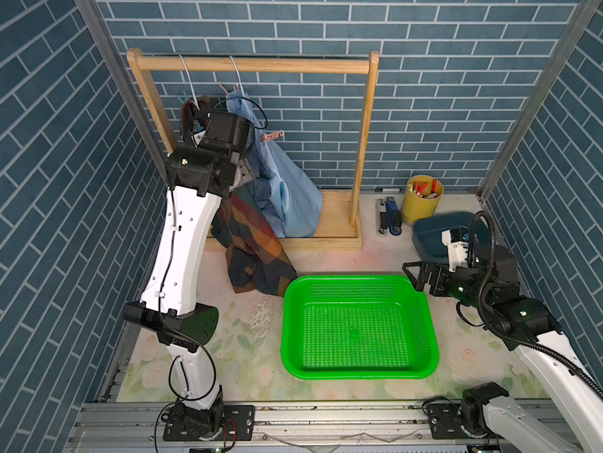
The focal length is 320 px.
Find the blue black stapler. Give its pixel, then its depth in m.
(394, 213), 1.130 m
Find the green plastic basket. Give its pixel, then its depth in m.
(334, 327), 0.899 m
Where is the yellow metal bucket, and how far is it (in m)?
(424, 191), 1.091 m
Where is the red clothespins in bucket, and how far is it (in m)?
(421, 191), 1.085 m
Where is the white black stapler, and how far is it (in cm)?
(383, 214), 112.6 cm
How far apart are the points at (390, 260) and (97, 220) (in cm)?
84.1
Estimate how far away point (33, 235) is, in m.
0.639
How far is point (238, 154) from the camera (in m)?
0.540
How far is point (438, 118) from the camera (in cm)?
103.2
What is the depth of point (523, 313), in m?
0.517
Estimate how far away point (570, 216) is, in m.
0.849
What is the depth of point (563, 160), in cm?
87.5
